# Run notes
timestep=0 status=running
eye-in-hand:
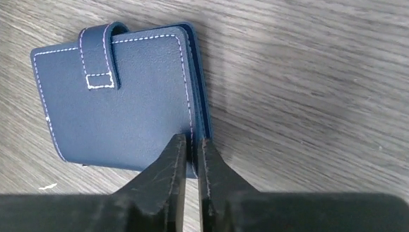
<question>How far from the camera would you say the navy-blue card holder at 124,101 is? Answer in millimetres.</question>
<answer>About 153 millimetres.</answer>
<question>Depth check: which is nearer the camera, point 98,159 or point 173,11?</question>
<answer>Should be point 173,11.</answer>
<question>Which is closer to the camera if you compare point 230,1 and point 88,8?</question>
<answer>Point 230,1, by the look of it.</answer>
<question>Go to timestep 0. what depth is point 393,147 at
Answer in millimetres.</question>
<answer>121 millimetres or so.</answer>
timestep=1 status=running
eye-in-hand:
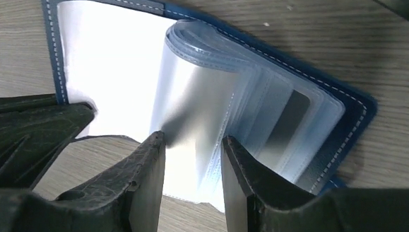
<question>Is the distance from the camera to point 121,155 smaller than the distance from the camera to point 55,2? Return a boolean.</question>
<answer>false</answer>
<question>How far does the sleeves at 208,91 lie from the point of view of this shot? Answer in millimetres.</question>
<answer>Roughly 134 millimetres from the viewpoint.</answer>
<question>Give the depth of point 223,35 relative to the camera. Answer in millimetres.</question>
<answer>Estimated at 136 millimetres.</answer>
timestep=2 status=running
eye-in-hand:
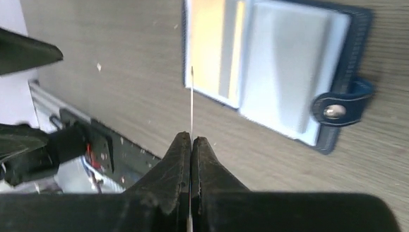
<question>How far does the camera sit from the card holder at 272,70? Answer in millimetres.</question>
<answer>About 227 millimetres from the camera.</answer>
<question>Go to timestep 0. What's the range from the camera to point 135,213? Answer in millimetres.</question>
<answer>It's roughly 41 millimetres from the lens.</answer>
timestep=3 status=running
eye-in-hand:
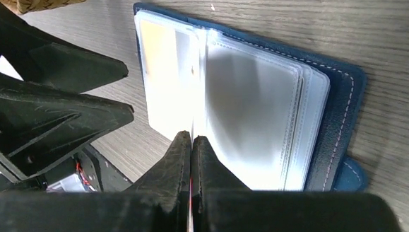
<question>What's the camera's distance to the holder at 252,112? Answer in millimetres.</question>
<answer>Roughly 157 millimetres.</answer>
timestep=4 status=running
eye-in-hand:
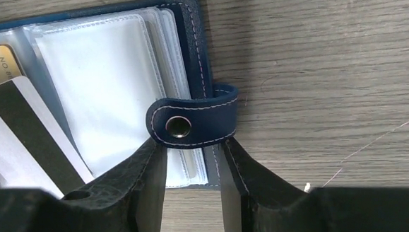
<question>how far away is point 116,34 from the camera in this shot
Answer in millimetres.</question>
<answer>Depth: 126 millimetres.</answer>
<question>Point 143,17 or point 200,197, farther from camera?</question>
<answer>Point 200,197, by depth.</answer>
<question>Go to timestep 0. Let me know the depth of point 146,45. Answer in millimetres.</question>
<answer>That's 138 millimetres.</answer>
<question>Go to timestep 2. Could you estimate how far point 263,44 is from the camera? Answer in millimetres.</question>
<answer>I'd say 225 millimetres.</answer>
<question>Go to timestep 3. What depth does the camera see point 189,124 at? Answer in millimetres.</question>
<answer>Looks like 207 millimetres.</answer>
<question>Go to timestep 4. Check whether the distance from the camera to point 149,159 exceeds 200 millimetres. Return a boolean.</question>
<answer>false</answer>
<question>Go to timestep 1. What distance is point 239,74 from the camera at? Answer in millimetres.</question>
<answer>I'd estimate 127 millimetres.</answer>
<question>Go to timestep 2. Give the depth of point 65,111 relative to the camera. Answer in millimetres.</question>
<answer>It's about 608 millimetres away.</answer>
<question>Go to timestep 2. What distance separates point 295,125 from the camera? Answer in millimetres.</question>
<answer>The depth is 228 millimetres.</answer>
